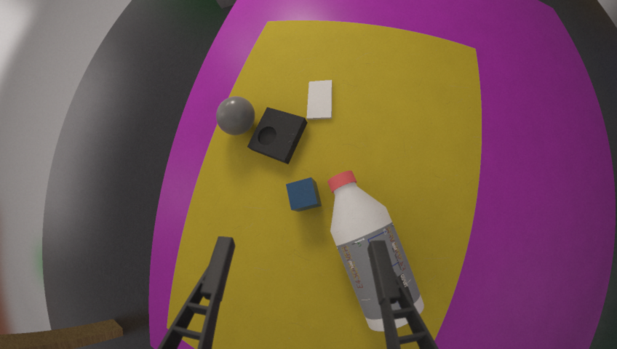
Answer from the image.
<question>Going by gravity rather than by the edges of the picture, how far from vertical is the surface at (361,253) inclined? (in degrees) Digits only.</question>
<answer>74</answer>
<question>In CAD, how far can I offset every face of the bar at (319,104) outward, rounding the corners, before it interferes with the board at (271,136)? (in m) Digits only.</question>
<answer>0.004</answer>
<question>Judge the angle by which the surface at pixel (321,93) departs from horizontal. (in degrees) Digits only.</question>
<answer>0</answer>
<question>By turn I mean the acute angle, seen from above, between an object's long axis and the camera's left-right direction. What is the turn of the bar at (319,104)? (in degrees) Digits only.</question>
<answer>87</answer>
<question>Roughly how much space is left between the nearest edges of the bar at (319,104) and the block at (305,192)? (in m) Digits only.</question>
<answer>0.088</answer>
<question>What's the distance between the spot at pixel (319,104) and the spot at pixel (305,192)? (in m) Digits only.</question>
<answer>0.130</answer>
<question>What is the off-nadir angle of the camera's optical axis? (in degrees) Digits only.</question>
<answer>18</answer>
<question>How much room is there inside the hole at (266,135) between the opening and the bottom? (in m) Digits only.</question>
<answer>0.007</answer>
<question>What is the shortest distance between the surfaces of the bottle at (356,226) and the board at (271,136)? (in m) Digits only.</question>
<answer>0.067</answer>
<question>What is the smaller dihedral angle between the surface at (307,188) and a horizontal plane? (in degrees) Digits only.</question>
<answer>0</answer>
